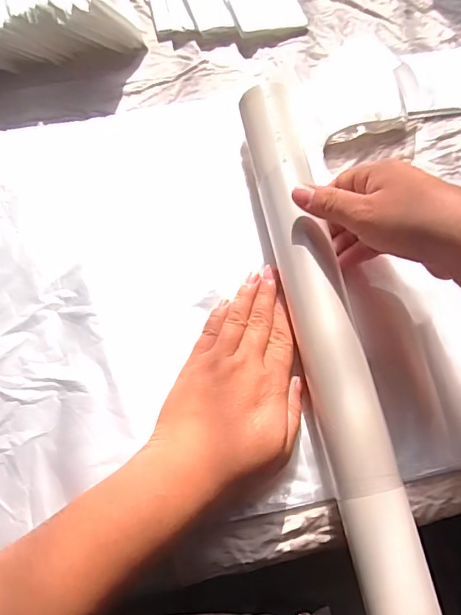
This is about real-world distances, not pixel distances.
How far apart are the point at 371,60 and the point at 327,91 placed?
0.145 ft

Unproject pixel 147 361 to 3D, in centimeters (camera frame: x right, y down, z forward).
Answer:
(-5.6, 3.6, 33.2)

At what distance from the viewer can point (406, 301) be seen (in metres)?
0.354

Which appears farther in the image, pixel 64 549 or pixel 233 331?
pixel 233 331

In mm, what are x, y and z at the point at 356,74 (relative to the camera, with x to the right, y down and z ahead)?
(99, -183, 392)

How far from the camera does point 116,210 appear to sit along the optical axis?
0.375 meters

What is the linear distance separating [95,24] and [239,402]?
0.310 m

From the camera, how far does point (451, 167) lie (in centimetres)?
39.6

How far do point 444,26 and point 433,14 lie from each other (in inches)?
0.69

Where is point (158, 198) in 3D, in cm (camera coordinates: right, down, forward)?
(-5.6, -8.4, 38.3)

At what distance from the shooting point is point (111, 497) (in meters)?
0.253

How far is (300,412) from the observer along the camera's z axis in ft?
1.042

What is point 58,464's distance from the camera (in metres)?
0.306

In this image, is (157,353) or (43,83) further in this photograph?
(43,83)

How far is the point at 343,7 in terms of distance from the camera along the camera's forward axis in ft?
1.467

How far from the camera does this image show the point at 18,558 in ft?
0.759

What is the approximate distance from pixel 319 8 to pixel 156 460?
0.412 m

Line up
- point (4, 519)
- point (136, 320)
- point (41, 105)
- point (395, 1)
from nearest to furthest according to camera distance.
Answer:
1. point (4, 519)
2. point (136, 320)
3. point (41, 105)
4. point (395, 1)

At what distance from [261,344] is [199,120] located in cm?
19.8

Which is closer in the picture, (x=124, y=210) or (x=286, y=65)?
(x=124, y=210)

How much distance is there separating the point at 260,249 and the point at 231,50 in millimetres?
189

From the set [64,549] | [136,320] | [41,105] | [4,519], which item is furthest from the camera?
[41,105]

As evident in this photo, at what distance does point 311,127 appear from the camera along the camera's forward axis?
1.263ft
